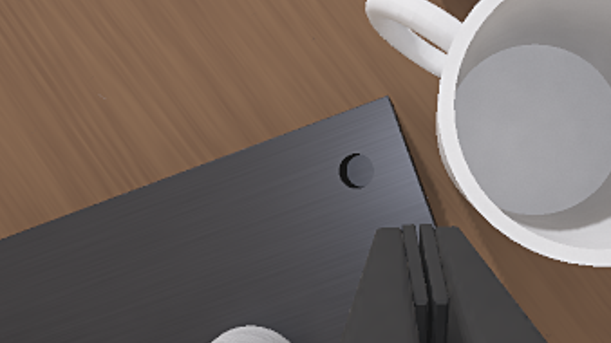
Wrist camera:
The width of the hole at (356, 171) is 0.015 m.
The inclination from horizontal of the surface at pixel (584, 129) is 0 degrees.
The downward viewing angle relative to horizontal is 78 degrees.
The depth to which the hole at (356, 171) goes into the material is 0.023 m.
